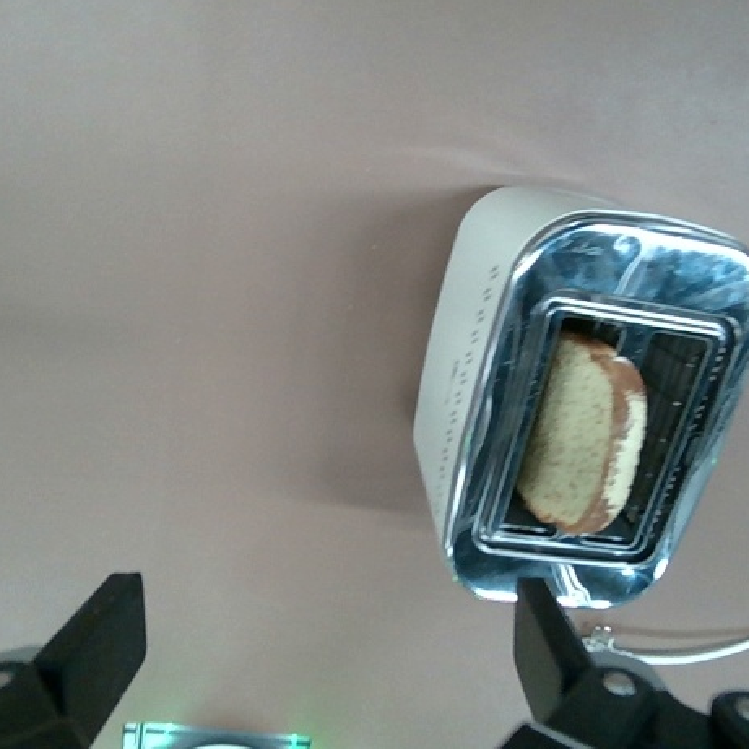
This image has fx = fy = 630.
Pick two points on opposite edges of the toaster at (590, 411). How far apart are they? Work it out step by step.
Real span: about 21.2 cm
Edges: (423, 369), (722, 444)
Apparent span = sqrt((722 - 423)^2 + (444 - 369)^2) = 308 px
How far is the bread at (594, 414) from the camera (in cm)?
35.0
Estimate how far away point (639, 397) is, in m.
0.317
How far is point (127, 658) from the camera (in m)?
0.140
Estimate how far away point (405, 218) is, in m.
0.491
